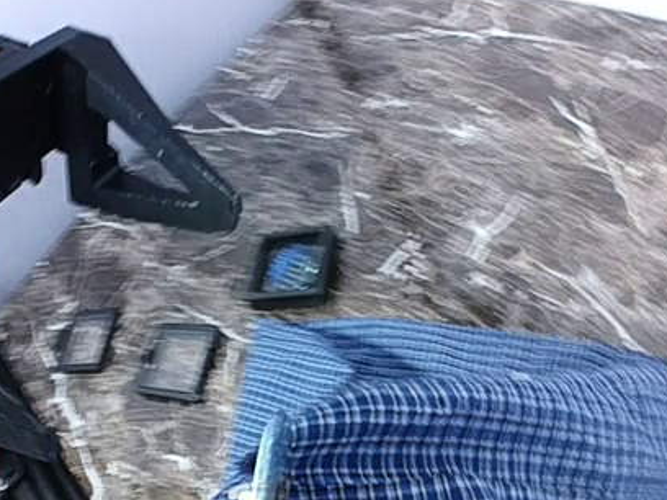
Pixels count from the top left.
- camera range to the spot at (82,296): 22.2 inches.
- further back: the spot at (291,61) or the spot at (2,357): The spot at (291,61).
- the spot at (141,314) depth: 20.2 inches.
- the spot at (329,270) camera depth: 17.6 inches.
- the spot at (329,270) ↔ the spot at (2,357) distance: 16.1 inches.
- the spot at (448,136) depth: 19.9 inches.
